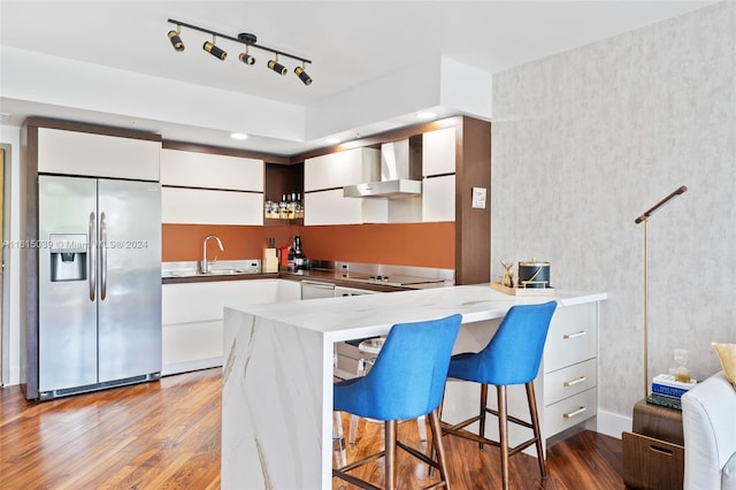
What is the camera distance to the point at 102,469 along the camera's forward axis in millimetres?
2699

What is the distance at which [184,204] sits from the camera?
4945mm

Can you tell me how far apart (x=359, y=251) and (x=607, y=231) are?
2.66 metres

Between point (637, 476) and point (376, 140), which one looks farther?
point (376, 140)

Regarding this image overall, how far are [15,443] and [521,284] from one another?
10.6 ft

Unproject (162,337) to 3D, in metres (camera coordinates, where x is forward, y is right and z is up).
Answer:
(4.52, -1.86, -0.84)

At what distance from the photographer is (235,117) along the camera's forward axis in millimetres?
4430

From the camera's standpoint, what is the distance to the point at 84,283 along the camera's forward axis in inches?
159

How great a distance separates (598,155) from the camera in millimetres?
3293

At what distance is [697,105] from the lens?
2838 millimetres

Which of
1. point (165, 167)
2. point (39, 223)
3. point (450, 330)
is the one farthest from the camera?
point (165, 167)

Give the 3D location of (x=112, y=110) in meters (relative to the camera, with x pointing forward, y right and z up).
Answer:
(3.82, -1.96, 1.03)

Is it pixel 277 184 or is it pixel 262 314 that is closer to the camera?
pixel 262 314

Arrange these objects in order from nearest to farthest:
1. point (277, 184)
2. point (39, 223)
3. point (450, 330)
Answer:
point (450, 330) → point (39, 223) → point (277, 184)

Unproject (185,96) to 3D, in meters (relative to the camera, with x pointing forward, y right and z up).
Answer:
(4.17, -1.53, 1.25)

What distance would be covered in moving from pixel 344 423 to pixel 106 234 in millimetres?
2509

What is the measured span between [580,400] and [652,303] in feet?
2.45

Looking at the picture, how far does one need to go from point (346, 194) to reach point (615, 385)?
2652 millimetres

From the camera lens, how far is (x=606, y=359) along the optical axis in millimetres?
3258

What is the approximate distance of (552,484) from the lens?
256 centimetres

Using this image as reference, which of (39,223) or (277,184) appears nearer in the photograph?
(39,223)

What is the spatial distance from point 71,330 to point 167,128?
184cm

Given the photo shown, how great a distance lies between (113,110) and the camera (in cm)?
383
